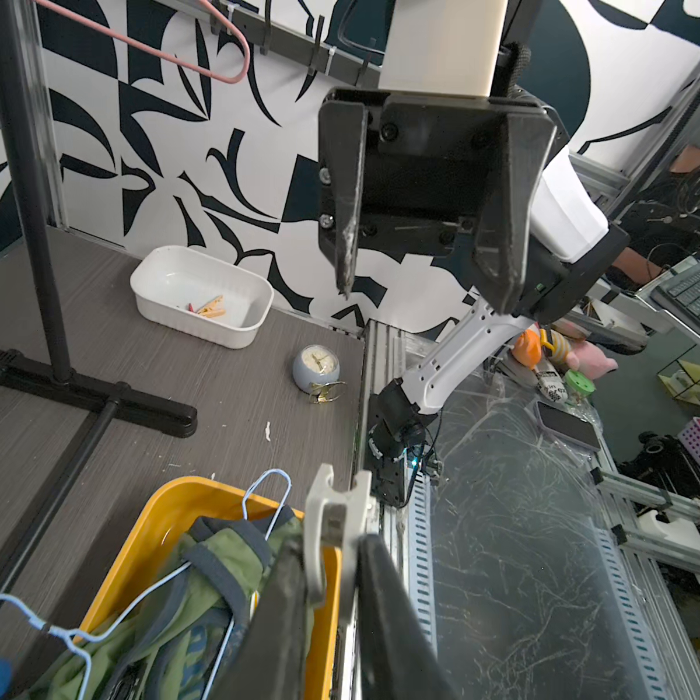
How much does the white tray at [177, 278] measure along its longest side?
about 9.9 in
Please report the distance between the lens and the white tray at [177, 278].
about 31.6 in
